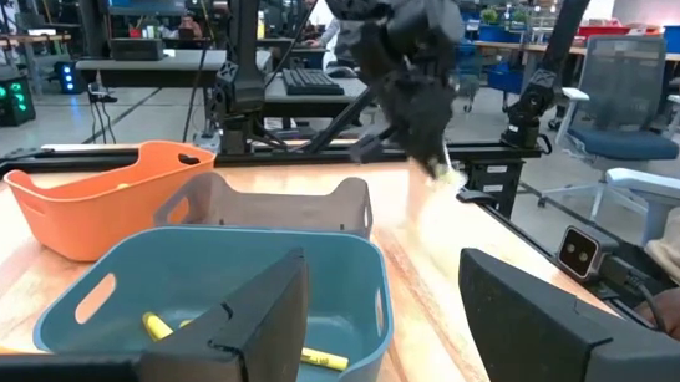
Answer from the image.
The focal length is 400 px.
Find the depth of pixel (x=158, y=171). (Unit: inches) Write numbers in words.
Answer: twenty-two inches
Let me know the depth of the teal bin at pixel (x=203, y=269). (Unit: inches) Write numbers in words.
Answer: fourteen inches
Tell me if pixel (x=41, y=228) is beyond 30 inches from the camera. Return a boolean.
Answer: false
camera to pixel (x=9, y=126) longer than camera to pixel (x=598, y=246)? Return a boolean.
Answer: true
